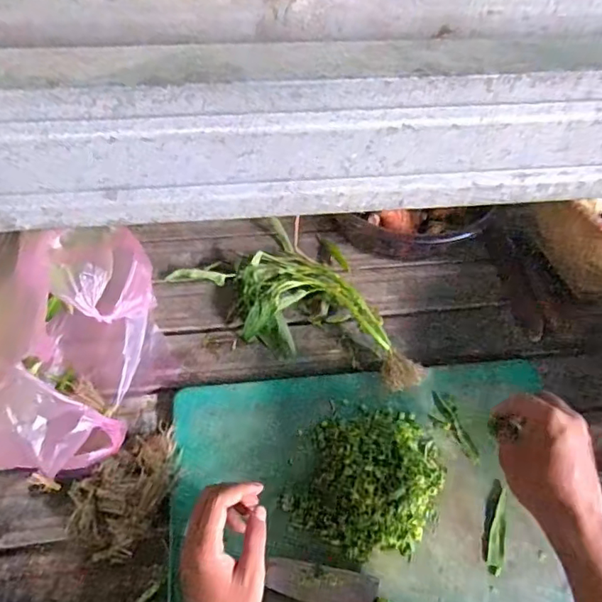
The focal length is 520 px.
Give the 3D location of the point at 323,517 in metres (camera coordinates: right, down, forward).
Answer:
(0.023, 0.221, 0.528)

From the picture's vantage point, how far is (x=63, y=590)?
505 millimetres

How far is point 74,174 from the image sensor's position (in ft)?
0.708

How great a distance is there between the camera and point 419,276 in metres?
0.742

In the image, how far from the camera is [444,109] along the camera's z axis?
214 millimetres

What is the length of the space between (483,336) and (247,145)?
1.796ft

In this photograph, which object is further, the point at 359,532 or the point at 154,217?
the point at 359,532

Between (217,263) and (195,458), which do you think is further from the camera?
(217,263)

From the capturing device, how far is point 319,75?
0.643 feet

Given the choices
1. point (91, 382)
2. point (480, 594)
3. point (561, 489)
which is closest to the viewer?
point (561, 489)

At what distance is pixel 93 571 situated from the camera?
0.512 metres

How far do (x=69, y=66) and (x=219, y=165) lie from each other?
0.066m

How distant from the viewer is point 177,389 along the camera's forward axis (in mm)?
616

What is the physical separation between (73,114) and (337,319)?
20.25 inches

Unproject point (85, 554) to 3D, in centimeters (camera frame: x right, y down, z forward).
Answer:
(-21.6, 25.3, 51.9)

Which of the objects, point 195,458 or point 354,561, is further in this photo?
point 195,458

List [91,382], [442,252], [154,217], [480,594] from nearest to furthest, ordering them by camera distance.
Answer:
[154,217] → [480,594] → [91,382] → [442,252]

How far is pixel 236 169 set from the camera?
0.225 metres

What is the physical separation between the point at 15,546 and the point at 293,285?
41.6cm

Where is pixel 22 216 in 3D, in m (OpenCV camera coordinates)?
(-0.122, -0.037, 0.227)

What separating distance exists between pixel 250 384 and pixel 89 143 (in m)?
0.444

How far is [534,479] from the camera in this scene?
44.9 centimetres

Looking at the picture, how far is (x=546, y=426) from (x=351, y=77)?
0.374 m
